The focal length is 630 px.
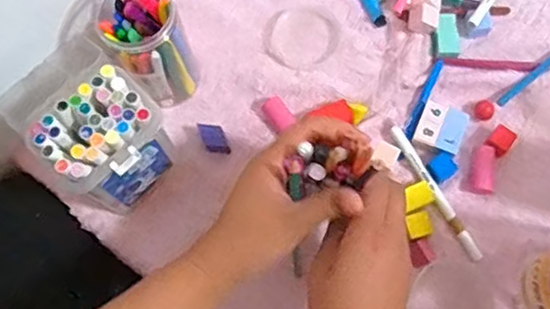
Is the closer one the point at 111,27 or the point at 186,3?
the point at 111,27

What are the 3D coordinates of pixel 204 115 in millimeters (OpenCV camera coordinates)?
(-64, -36, 582)

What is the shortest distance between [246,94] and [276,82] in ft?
0.097

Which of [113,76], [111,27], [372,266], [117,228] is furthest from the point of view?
[117,228]

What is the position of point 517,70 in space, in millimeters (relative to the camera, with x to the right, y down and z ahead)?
(226, -78, 575)

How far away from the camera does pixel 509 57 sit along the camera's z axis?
584 mm

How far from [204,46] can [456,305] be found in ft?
1.060

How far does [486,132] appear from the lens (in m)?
0.562

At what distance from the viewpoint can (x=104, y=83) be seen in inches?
17.69

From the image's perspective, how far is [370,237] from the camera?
1.338 feet

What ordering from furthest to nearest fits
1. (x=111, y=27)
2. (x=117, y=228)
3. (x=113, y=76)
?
(x=117, y=228), (x=111, y=27), (x=113, y=76)

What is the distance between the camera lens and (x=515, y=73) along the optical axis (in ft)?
1.886

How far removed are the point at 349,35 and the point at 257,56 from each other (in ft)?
0.296

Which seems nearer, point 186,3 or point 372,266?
point 372,266

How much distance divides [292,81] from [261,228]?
0.195 metres

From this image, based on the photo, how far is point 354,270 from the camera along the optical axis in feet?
1.334

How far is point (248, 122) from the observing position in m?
0.575

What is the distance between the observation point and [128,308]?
40.1 cm

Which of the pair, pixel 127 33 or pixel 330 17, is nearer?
pixel 127 33

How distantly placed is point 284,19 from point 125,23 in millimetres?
165

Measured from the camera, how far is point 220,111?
580mm

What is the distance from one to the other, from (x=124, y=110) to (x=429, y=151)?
0.266 m

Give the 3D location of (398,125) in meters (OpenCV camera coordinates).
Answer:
(0.111, -0.026, 0.564)
